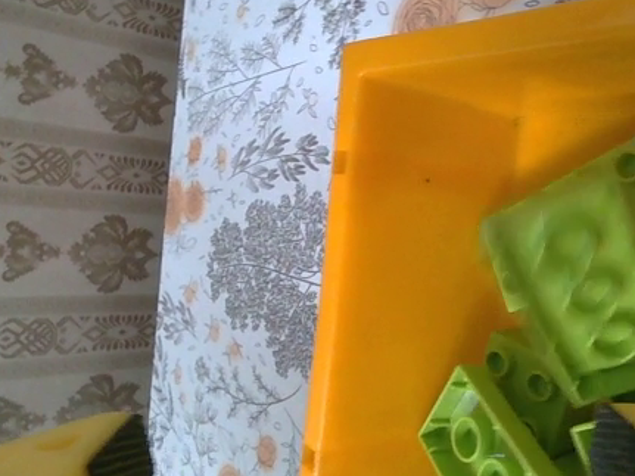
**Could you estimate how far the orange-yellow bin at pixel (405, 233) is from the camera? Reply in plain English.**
Roughly 173 millimeters from the viewpoint.

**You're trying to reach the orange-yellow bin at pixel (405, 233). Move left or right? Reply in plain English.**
My answer: right.

